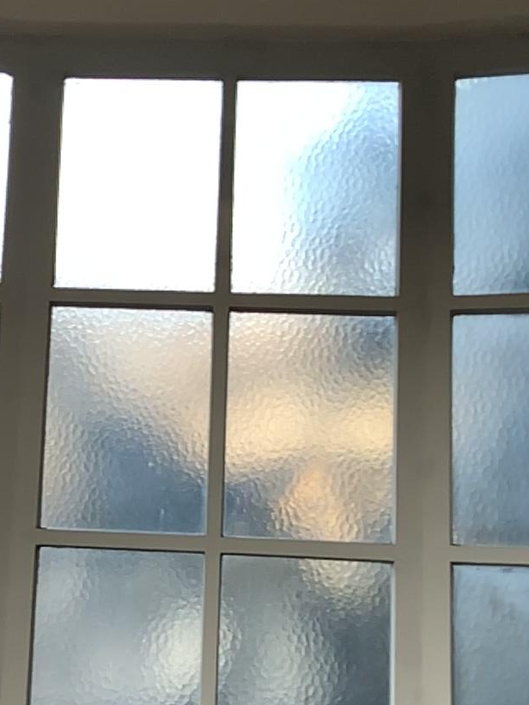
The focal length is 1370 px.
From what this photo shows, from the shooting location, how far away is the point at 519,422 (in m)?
3.78

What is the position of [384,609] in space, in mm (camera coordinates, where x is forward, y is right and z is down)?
(3715, 323, 695)

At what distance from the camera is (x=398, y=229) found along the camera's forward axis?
12.9 ft

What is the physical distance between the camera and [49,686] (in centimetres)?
367

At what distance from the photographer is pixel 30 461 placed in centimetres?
380

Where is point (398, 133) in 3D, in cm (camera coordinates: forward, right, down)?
(399, 38, -63)

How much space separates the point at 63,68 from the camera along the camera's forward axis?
13.1ft

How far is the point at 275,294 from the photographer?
12.8ft

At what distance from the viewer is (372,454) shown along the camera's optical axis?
12.5 feet

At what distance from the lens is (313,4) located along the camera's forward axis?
12.8 ft

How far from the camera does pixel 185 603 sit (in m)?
3.73
